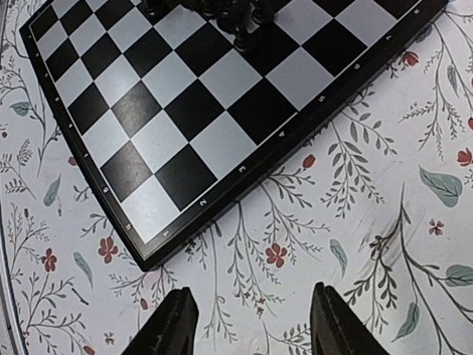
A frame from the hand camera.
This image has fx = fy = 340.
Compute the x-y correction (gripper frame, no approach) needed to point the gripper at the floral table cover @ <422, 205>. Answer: Shift 10.8cm right and 3.8cm down.
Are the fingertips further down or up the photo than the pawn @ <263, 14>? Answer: The fingertips are further down in the photo.
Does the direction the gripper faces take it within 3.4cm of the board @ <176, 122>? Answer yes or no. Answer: no
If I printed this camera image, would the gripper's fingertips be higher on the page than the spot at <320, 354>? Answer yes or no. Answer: Yes.
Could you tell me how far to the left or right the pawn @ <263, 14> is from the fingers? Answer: Close to 1.1cm right.
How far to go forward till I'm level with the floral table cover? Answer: About 8.9cm along the axis.
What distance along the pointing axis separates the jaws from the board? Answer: The board is 14.2cm ahead.
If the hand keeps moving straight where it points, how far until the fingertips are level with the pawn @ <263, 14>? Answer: Approx. 17.6cm.
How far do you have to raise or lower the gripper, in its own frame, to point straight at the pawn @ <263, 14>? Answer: That's 6.1cm up, gripper frame.
